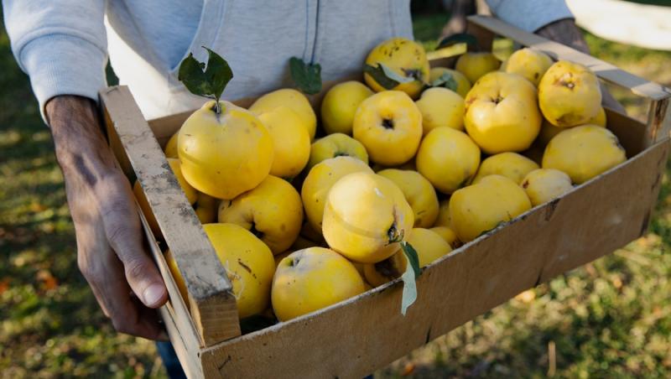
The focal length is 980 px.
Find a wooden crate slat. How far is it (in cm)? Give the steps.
Position in the image: (176, 220)
Opposite edges: (113, 89), (229, 335)
Apparent span = √((229 - 113)² + (335 - 89)²) = 272 px
True span ≈ 22.4 cm
Depth = focal length × true span / apparent span = 980 × 22.4 / 272 = 80.7 cm
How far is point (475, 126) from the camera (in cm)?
108.4
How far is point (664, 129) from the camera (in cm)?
105.8
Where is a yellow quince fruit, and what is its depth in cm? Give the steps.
Position in the image: (224, 150)
Opposite edges: (184, 123), (265, 177)
Apparent span = √((265 - 184)² + (177 - 123)²) = 97 px
True span ≈ 9.1 cm
Depth = focal length × true span / apparent span = 980 × 9.1 / 97 = 91.9 cm
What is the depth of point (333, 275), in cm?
86.6
